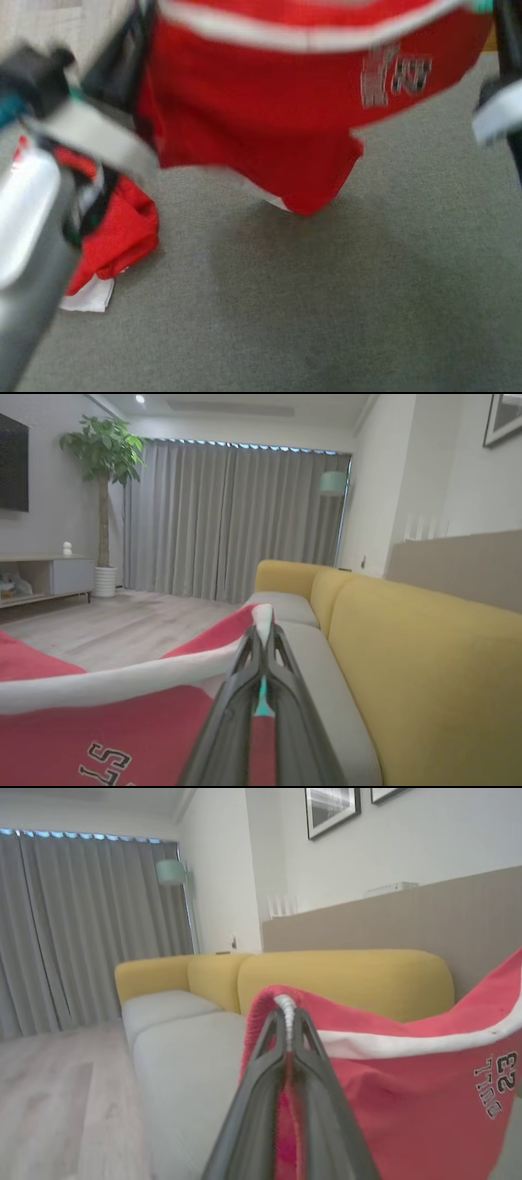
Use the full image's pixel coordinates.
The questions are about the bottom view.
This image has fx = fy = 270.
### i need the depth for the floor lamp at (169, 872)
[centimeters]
290.3 cm

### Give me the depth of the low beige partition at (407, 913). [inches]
37.0 in

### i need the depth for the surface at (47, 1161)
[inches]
40.1 in

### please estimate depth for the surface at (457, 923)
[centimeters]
78.9 cm

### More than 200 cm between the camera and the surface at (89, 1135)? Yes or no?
no

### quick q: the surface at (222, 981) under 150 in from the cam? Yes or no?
yes

